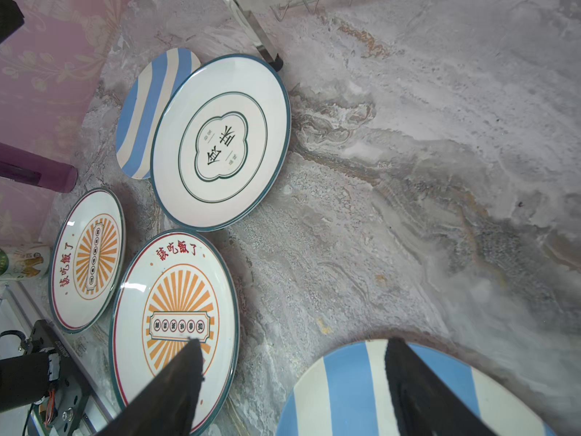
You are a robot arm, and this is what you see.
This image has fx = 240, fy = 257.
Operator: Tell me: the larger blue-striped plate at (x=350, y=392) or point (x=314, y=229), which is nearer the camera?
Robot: Closer: the larger blue-striped plate at (x=350, y=392)
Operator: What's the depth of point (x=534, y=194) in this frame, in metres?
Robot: Estimated at 0.164 m.
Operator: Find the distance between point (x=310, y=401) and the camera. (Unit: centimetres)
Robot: It's about 20.4 cm away.
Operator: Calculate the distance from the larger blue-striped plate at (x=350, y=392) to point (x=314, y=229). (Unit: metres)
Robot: Approximately 0.126 m.
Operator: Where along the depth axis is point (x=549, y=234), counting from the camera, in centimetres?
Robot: Looks like 15.7 cm.
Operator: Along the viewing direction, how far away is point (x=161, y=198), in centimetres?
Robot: Its depth is about 31.1 cm.
